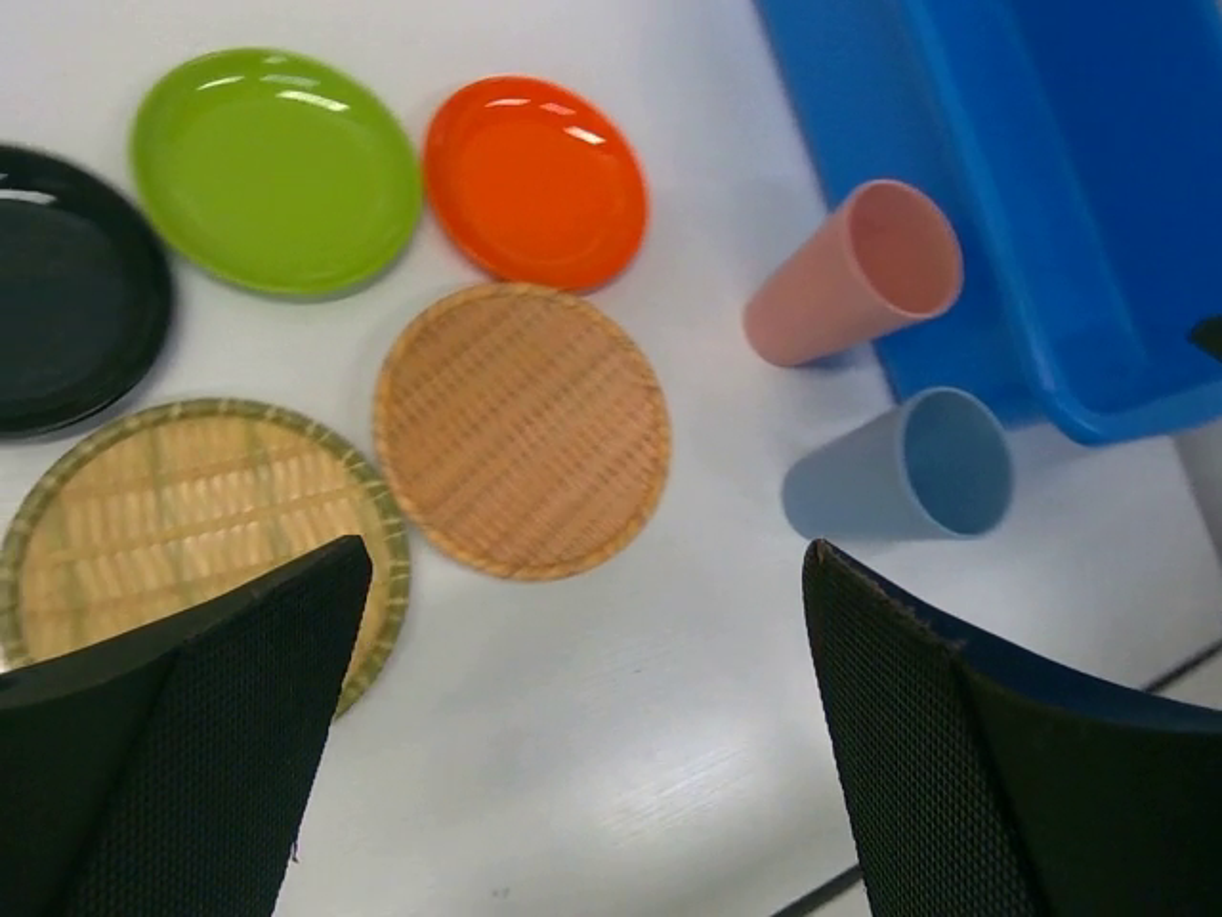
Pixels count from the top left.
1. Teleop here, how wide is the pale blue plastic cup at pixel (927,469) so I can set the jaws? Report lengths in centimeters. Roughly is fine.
8 centimeters.
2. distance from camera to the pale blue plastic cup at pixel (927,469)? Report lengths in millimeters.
462 millimeters.
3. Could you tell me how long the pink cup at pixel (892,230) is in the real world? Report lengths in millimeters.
133 millimeters.
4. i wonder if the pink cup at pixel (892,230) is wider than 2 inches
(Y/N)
Y.
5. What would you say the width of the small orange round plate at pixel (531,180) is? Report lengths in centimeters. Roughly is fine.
15 centimeters.
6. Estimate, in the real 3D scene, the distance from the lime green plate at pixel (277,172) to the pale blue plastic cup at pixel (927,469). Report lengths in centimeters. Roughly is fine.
42 centimeters.
